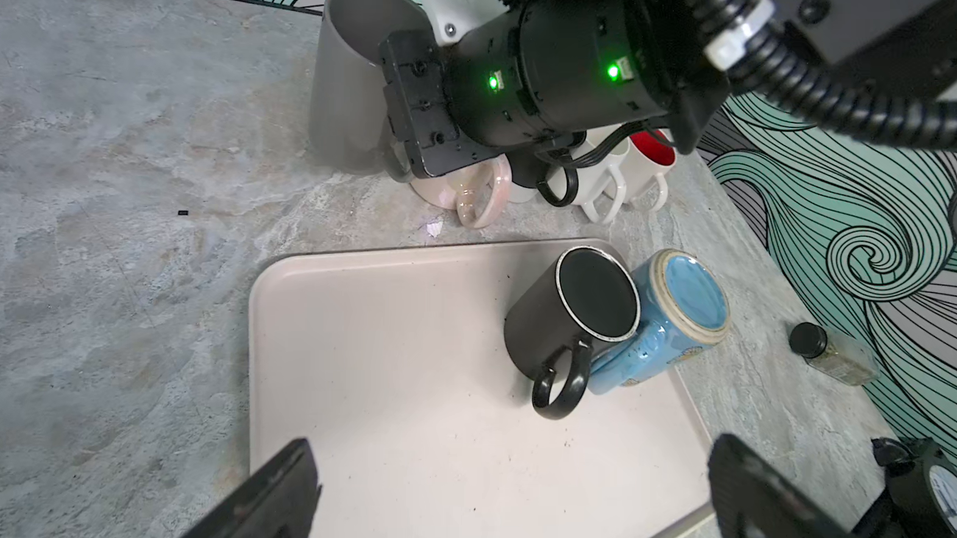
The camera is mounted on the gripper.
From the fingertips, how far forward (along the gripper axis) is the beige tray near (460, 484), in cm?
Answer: That'd be 12.2 cm.
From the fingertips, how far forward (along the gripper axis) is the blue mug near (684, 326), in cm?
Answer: That'd be 19.1 cm.
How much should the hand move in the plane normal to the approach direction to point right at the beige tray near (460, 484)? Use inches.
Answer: Move 1.5 in left and 8.3 in down.
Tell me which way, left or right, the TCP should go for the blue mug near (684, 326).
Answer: Should be right.
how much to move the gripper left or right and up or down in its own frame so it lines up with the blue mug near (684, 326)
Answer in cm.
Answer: The gripper should go 13.7 cm right and 13.2 cm down.
